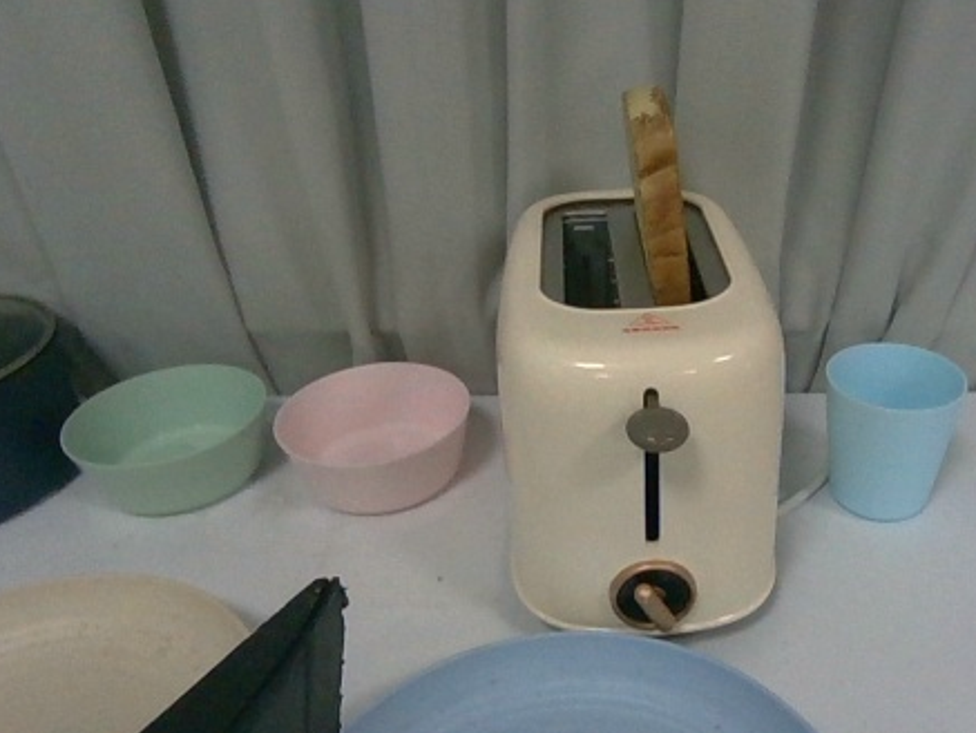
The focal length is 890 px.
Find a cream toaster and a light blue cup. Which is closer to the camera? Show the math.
Cream toaster: pixel (639, 407), depth ≈ 35.9 cm
Light blue cup: pixel (869, 441), depth ≈ 48.1 cm
Depths: 35.9 < 48.1
Closer: cream toaster
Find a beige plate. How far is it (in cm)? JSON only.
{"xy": [14, 691], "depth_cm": 40.8}
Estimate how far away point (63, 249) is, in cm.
55.7
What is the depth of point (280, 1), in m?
0.466
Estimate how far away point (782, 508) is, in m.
0.513
